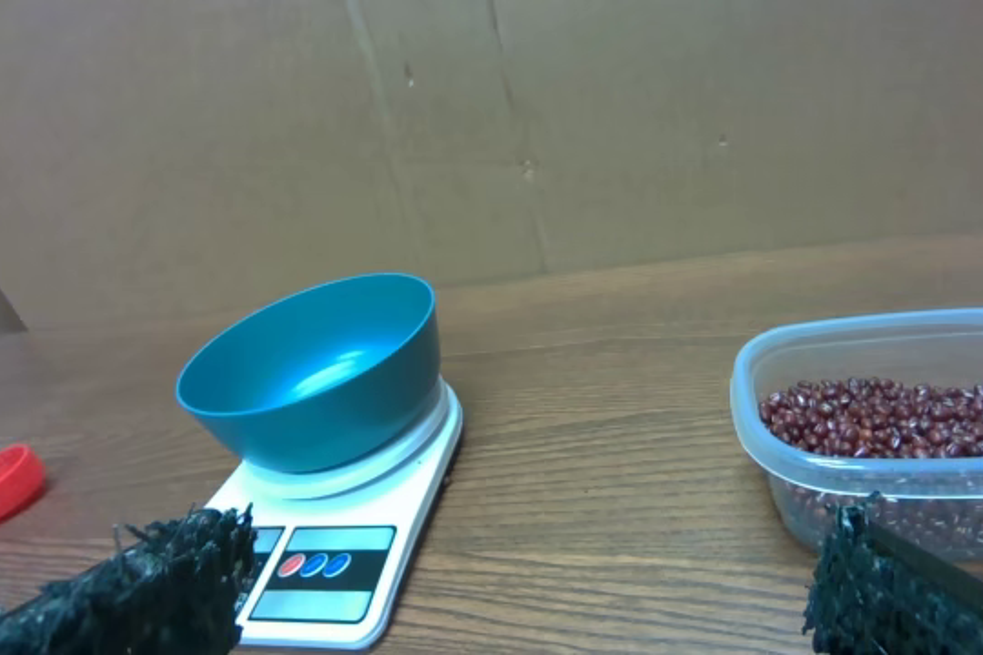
> Does the white scale at x=339, y=519 need to move down or up in the image so that it reaches the blue bowl at x=295, y=370?
up
> Is the blue bowl at x=295, y=370 too wide to fit between gripper fingers that open to 25 centimeters? Write 1 for yes and 0 for no.
0
> which direction does the blue bowl at x=295, y=370 have to move sideways to be centered in the pic?
right
